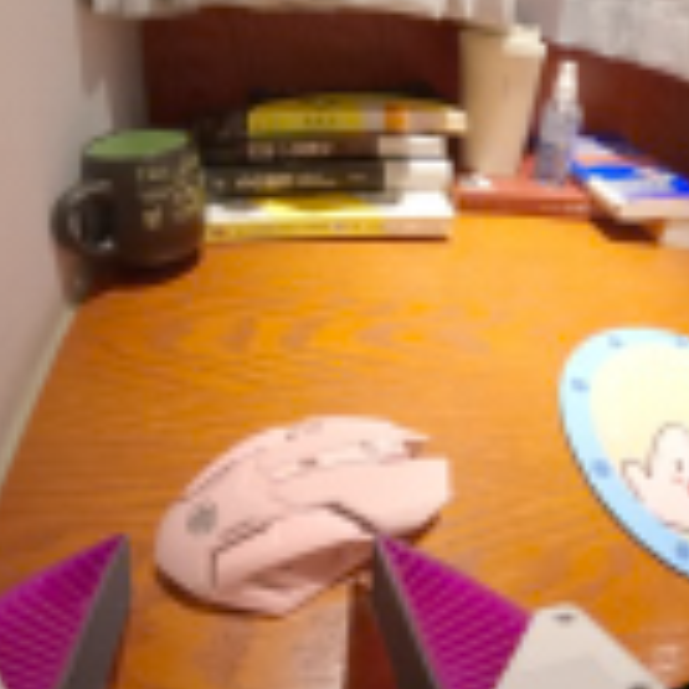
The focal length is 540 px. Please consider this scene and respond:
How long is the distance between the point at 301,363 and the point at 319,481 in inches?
4.97

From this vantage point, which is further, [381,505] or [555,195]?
[555,195]

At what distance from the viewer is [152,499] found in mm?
231

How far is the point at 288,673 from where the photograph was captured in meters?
0.173

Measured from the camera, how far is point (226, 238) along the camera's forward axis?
0.431m

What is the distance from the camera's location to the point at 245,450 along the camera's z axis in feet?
0.704

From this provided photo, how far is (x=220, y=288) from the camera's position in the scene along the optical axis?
1.241 feet

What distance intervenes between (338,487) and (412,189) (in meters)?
0.332

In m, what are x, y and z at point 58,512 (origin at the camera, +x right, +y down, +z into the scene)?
(-0.128, 0.079, 0.217)

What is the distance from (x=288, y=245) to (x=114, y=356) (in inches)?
7.14

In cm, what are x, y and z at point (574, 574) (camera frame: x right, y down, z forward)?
(10.8, 10.1, 21.3)

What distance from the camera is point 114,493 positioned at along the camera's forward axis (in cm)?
23.1

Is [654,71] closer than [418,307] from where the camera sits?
No

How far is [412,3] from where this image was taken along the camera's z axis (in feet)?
1.086

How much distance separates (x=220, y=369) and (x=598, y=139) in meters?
0.592

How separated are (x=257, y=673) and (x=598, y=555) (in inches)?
6.30

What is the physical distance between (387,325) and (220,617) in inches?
8.52

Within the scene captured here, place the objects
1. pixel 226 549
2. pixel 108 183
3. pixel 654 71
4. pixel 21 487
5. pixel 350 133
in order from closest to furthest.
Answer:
pixel 226 549 → pixel 21 487 → pixel 108 183 → pixel 350 133 → pixel 654 71

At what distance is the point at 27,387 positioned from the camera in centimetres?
27.2

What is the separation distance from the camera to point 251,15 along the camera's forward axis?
51.1 cm

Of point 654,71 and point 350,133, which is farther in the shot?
point 654,71

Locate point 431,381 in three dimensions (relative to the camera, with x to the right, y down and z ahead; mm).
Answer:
(51, 21, 313)

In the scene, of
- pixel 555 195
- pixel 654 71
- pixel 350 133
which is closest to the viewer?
pixel 350 133
